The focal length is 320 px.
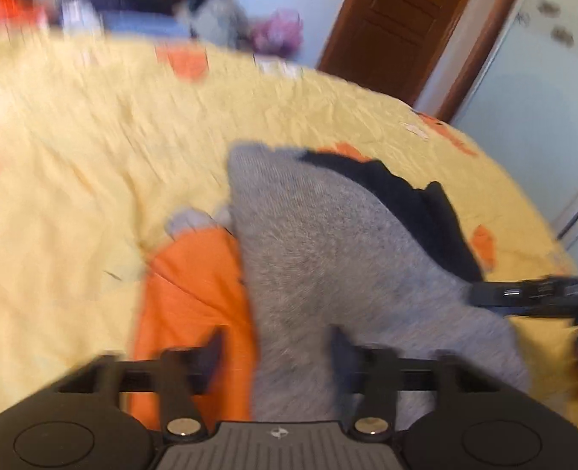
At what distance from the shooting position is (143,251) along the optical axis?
0.196 meters

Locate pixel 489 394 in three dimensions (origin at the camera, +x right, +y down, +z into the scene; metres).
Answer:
(0.051, 0.039, 0.061)

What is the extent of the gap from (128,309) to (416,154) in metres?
0.479

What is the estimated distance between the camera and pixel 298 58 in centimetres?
205.0

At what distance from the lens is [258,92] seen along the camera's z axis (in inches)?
17.47

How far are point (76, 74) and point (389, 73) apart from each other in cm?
234.4

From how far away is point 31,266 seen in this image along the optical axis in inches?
6.06

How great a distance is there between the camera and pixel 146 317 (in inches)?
6.56

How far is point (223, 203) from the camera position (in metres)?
0.255

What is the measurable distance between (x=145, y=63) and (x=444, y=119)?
4.435ft

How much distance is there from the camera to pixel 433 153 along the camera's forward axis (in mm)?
528

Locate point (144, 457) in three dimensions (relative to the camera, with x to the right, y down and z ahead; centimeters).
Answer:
(-2.7, 4.1, 4.4)

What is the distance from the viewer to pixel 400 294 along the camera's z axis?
0.661ft

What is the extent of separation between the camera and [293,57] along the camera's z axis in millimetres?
2034

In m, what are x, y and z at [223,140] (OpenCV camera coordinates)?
(-0.069, -0.101, 0.326)

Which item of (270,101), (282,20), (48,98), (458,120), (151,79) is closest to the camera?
(48,98)

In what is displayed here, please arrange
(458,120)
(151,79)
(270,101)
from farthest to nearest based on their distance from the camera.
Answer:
(458,120) > (270,101) > (151,79)

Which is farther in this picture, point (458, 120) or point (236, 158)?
point (458, 120)

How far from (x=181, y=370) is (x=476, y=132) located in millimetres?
1460

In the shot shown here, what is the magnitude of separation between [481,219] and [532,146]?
830 mm

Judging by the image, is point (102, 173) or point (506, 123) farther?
point (506, 123)

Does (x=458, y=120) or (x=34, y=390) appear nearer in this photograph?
(x=34, y=390)

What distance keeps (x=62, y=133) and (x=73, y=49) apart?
0.283 meters
